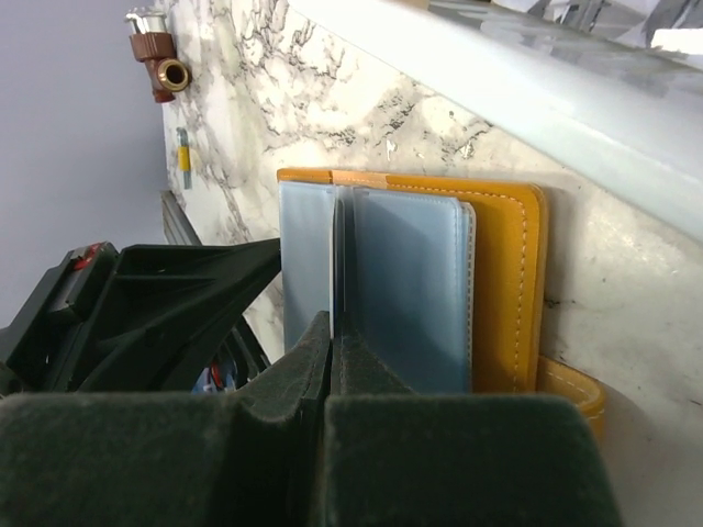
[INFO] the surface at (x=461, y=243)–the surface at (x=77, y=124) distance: 61 centimeters
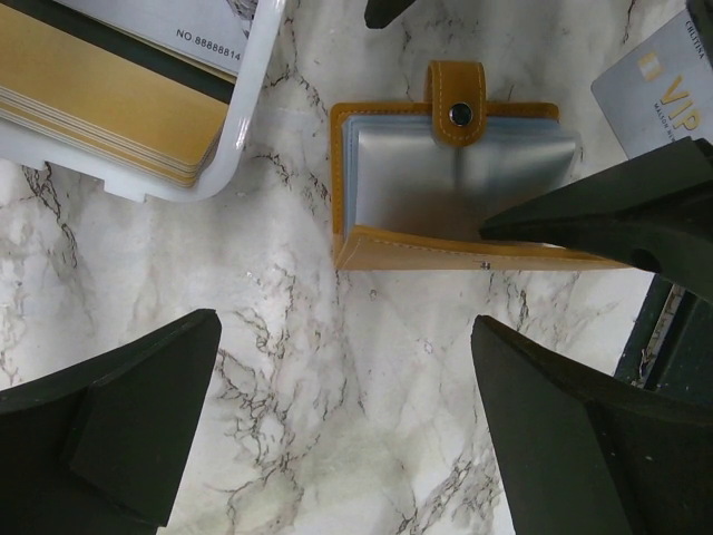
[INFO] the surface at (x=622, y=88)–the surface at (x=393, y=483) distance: 25 centimeters
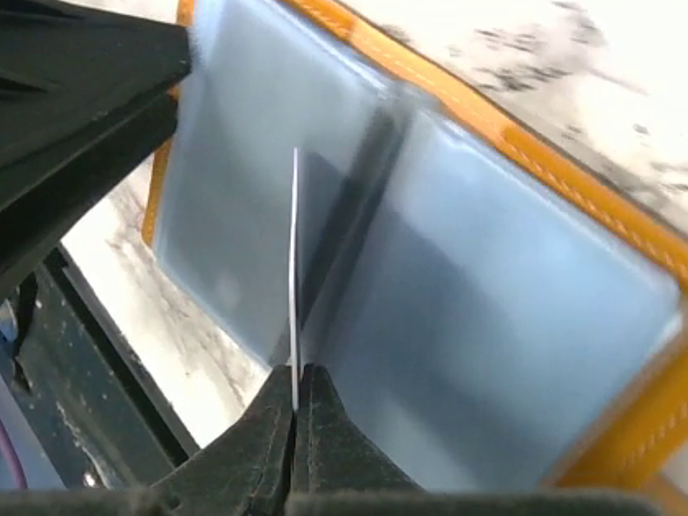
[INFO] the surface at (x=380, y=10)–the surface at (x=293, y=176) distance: 4 centimeters
